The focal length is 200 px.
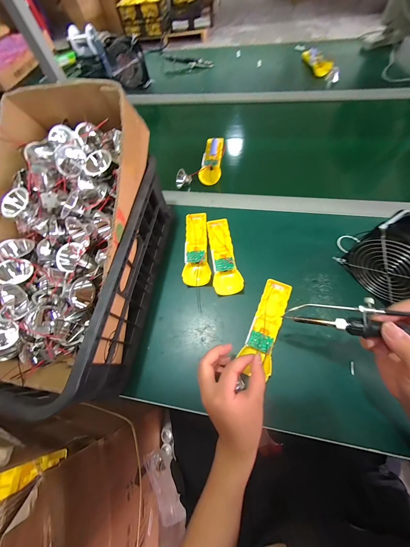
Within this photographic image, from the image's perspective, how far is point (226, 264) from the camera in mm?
381

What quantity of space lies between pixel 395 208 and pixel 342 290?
23.5 cm

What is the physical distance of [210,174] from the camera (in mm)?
490

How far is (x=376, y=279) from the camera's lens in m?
0.332

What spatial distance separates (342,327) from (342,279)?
0.184 m

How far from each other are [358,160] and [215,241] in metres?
0.975

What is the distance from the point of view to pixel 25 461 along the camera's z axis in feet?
1.050

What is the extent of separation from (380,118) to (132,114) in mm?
946

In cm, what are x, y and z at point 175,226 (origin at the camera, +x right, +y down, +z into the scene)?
(-6.6, -10.3, 44.8)

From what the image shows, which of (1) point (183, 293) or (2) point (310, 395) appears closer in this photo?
(2) point (310, 395)

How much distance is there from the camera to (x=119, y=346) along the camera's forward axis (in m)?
0.321

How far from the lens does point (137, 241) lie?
1.114 feet

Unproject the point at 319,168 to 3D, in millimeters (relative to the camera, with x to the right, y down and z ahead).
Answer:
(640, -589, 1142)

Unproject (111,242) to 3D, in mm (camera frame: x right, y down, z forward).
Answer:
(-125, -42, 272)

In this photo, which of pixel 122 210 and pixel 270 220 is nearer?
pixel 122 210

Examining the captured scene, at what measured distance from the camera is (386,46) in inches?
27.46

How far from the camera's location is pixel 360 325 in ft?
0.714

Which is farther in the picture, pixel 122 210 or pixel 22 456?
pixel 22 456

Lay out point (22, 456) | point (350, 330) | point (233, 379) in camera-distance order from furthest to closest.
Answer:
1. point (22, 456)
2. point (233, 379)
3. point (350, 330)

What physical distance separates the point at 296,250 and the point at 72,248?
1.286ft

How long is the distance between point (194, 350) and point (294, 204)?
373 mm

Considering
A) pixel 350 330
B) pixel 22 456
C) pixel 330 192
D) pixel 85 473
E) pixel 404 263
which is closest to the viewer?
pixel 350 330

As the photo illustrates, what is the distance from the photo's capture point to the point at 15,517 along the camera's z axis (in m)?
0.250
